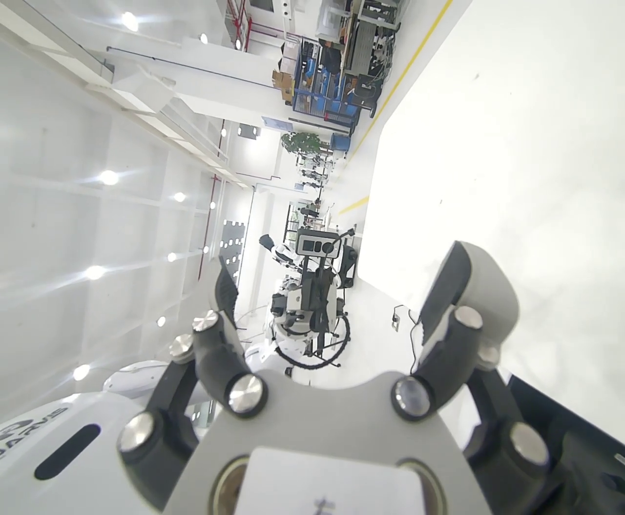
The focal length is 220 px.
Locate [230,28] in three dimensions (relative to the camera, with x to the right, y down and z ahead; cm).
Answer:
(-260.7, -551.9, 564.8)

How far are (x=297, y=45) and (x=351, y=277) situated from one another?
426.1 cm

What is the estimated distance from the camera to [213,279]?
0.329 feet

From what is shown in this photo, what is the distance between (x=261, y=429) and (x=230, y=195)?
7846 mm

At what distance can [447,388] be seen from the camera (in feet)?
0.197

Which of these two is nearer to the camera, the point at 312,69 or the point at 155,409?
the point at 155,409

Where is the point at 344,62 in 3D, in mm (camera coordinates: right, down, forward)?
(202, -2739, 3323)

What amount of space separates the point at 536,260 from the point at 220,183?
26.479 feet

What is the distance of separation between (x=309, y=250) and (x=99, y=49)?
20.452 ft

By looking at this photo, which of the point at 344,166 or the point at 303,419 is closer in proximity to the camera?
the point at 303,419

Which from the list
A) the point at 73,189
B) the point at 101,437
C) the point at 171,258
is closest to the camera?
the point at 101,437

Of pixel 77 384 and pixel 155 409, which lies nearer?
pixel 155 409

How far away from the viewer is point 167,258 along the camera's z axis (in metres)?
5.397

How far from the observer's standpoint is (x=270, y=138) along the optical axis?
22.488 ft

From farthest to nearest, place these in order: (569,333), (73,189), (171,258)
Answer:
(171,258), (73,189), (569,333)

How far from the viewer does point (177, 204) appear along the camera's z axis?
552.4 cm

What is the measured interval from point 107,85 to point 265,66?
8.757ft

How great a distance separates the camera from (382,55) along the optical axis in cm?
319.7

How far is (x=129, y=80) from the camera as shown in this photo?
3.662 meters

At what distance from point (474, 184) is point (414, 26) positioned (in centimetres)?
328.9

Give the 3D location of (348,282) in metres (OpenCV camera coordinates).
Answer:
(0.251, 0.609, 3.207)

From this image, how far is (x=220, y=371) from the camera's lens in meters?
0.065

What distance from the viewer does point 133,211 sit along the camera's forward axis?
4.477m
